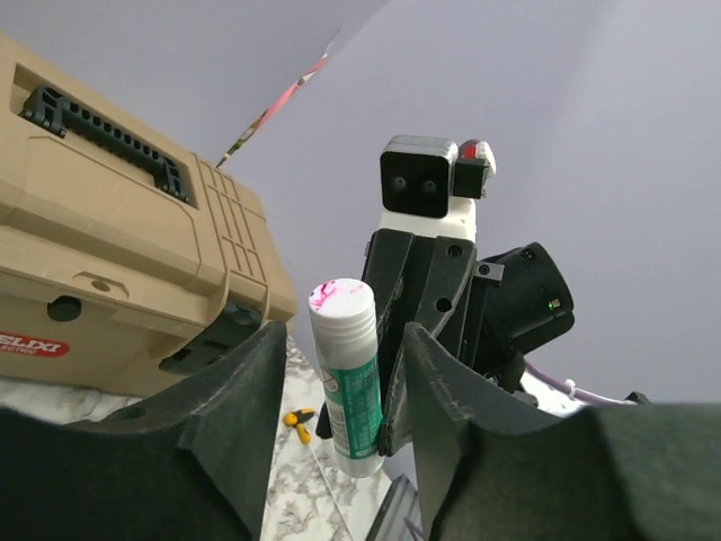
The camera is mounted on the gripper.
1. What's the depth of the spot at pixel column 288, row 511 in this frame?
23.5 in
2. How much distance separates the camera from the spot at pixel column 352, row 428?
5.9 in
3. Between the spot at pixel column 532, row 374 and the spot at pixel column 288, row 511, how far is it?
15.8 in
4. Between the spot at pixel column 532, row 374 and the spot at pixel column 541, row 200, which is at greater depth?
the spot at pixel column 541, row 200
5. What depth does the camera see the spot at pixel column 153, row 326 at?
15.1 in
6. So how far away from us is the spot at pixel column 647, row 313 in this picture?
28.4 in
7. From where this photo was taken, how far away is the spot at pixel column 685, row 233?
27.3 in
